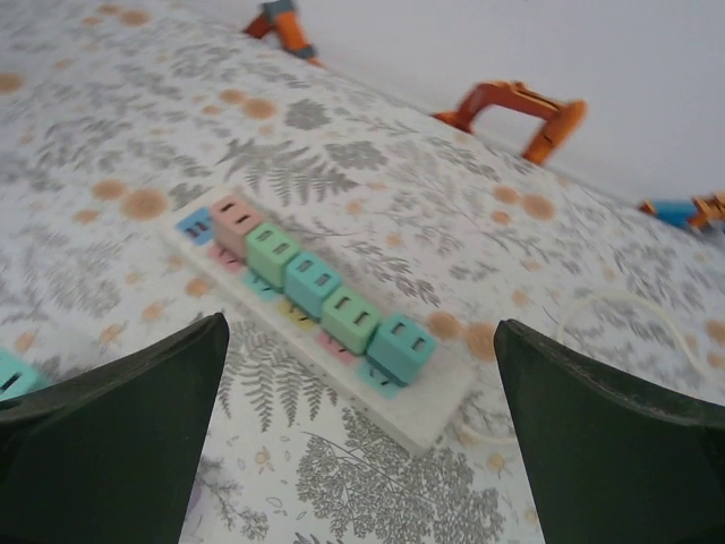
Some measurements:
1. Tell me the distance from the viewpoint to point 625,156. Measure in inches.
Somewhere near 21.3 in.
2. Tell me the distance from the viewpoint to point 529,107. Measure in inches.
Somewhere near 21.9 in.
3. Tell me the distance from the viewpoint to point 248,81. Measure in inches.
Somewhere near 23.0 in.
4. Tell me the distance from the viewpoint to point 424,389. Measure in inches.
Somewhere near 13.5 in.
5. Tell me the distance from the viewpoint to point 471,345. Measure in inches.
Somewhere near 16.1 in.
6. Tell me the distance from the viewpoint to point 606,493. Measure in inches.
Somewhere near 3.2 in.
